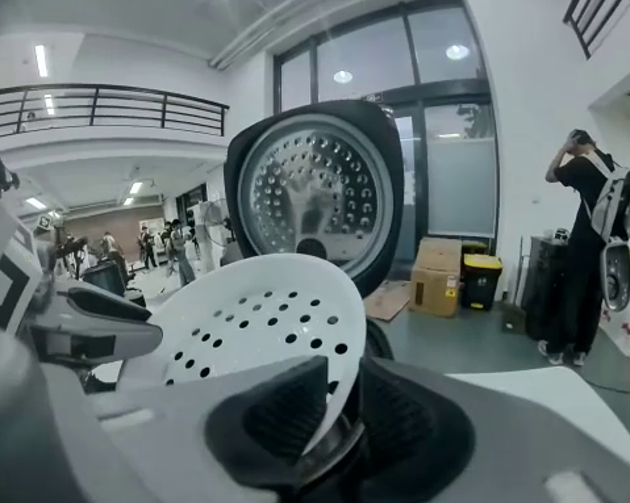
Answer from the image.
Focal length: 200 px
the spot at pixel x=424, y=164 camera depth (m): 2.20
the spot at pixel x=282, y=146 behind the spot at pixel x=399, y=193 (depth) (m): 0.05
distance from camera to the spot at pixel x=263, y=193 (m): 0.29
